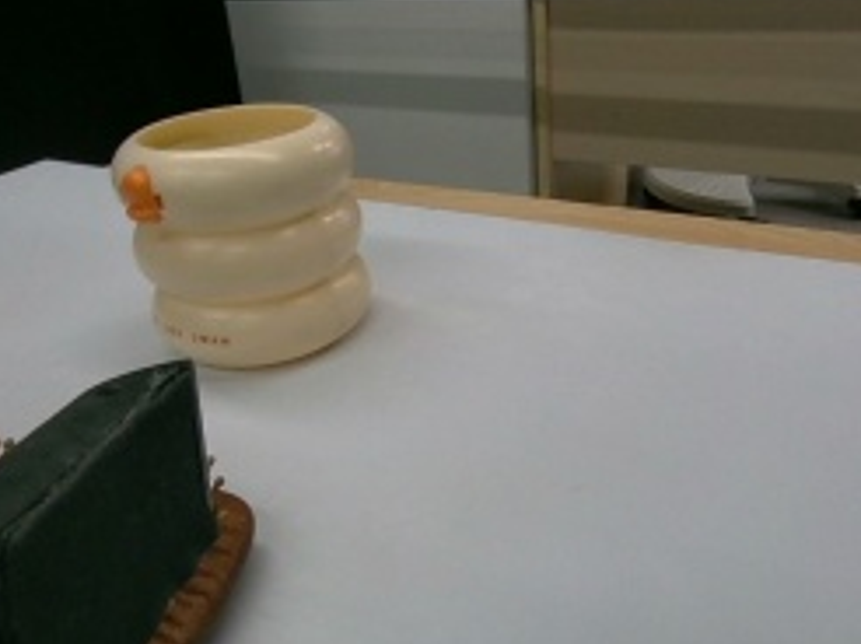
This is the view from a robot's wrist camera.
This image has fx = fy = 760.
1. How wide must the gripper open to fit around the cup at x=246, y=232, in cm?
9.6 centimeters
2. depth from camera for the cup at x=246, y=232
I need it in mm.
309 millimeters
